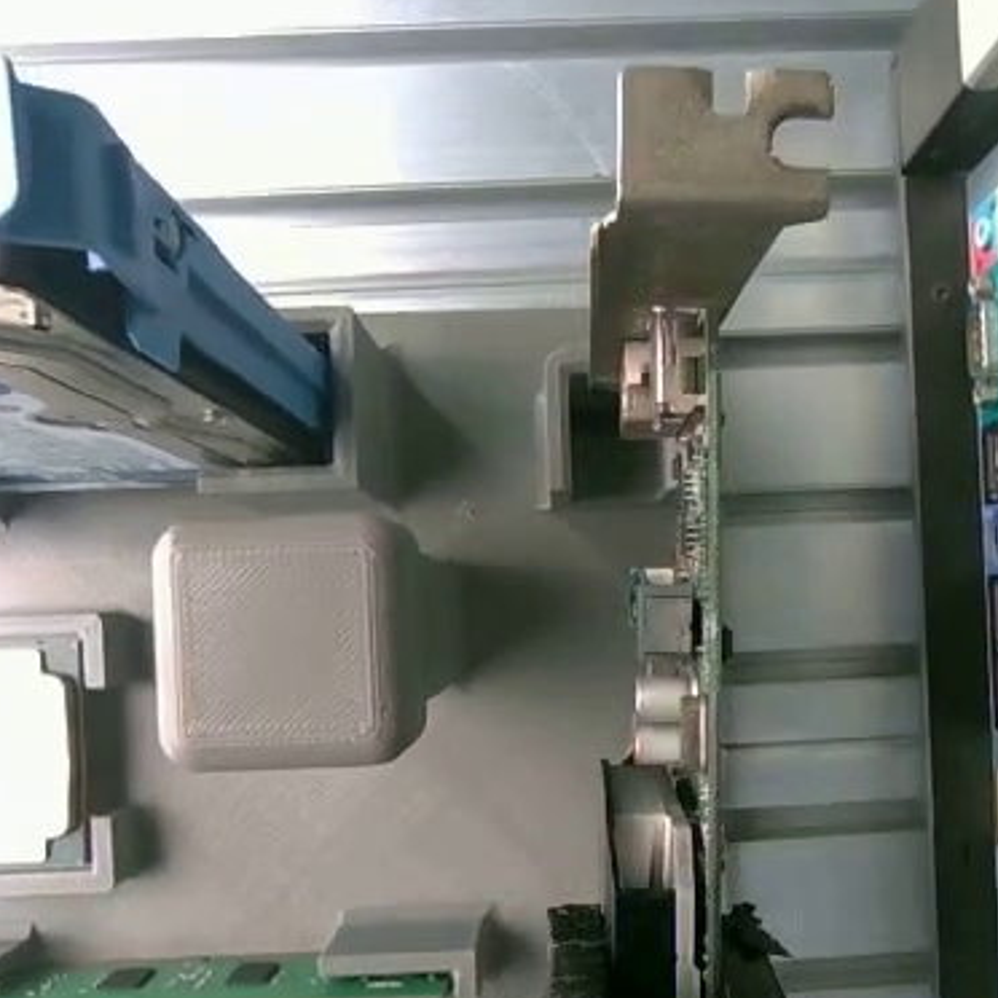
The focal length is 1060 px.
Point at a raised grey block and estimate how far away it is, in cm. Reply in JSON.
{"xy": [285, 645], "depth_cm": 11.9}
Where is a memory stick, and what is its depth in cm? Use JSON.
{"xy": [132, 985], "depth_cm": 24.2}
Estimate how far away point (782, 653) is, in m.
0.268
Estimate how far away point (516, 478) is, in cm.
26.2
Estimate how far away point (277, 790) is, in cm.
25.9
